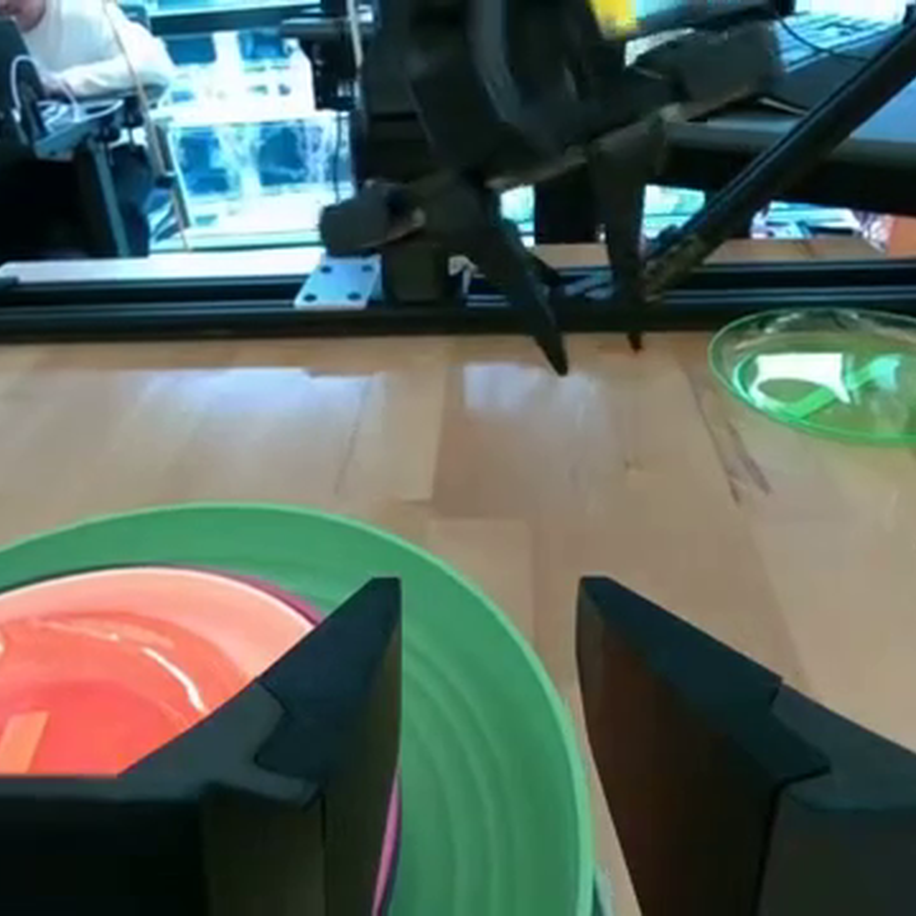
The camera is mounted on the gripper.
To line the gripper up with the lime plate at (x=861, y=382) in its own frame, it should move 244 mm to the right and 58 mm down.
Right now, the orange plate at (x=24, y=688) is 173 mm from the gripper tips.
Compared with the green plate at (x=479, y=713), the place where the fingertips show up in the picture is higher.
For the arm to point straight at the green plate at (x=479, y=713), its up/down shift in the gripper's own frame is 98 mm down.
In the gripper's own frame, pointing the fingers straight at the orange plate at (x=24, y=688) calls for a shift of 118 mm to the left and 81 mm down.
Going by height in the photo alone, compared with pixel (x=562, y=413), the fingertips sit lower.
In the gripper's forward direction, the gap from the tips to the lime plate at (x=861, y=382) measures 355 mm.
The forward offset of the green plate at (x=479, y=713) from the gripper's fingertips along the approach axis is 109 mm.
